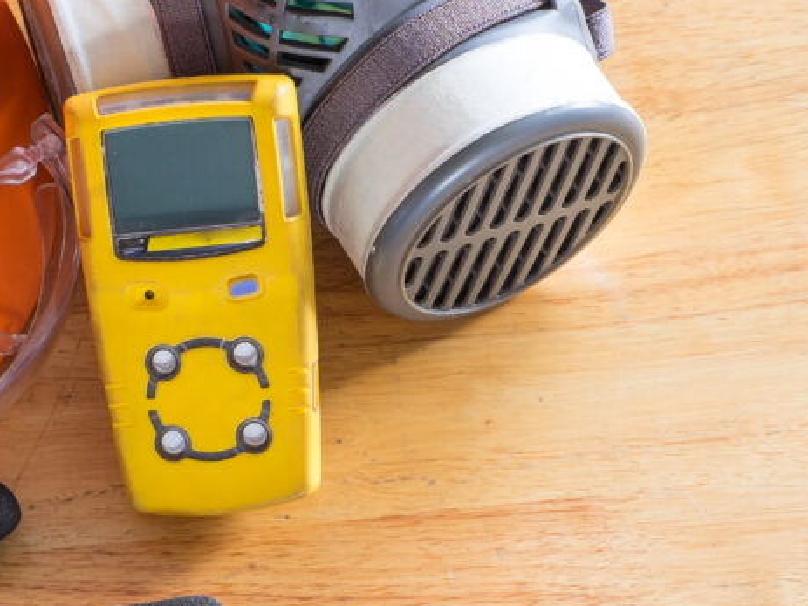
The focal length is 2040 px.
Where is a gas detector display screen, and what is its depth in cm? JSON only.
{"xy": [182, 177], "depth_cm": 51.6}
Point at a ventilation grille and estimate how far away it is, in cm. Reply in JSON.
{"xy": [515, 222], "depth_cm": 53.1}
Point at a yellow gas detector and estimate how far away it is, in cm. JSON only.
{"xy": [201, 285], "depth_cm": 52.4}
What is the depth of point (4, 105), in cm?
54.8
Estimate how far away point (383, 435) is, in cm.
56.4
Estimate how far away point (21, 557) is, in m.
0.552
